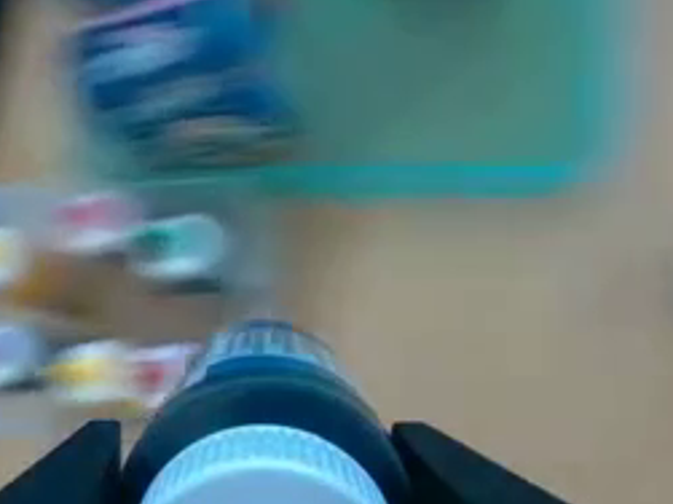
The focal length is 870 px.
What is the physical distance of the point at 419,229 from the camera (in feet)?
1.503

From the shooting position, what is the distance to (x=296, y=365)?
10.4 cm

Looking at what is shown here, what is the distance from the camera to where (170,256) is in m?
0.369

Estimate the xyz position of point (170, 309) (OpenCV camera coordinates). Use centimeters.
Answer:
(-8.9, 3.0, 45.2)

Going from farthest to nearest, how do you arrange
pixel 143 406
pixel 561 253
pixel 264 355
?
pixel 561 253 > pixel 143 406 > pixel 264 355

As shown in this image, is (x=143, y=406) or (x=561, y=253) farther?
(x=561, y=253)

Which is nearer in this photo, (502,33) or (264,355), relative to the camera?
(264,355)

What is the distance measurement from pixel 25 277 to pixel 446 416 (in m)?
0.217

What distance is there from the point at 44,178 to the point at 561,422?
31.0 centimetres

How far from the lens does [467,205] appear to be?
45.7 centimetres

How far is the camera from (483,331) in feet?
1.451

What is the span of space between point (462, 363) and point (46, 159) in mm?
263

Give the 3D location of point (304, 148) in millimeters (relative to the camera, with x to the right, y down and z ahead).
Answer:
(-19, -55, 476)

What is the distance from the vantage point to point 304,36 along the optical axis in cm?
49.1

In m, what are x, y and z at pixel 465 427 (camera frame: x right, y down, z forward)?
(0.060, 0.085, 0.434)

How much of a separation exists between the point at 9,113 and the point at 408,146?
240 millimetres

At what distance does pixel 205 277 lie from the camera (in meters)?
0.394

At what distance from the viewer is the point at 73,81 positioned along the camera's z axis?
36.4 centimetres

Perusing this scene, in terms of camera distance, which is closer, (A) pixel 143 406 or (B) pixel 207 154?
(A) pixel 143 406

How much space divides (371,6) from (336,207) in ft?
0.368

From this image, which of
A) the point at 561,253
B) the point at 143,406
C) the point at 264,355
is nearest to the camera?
the point at 264,355

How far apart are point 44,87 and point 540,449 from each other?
34.3 cm

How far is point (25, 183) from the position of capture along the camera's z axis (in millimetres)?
498
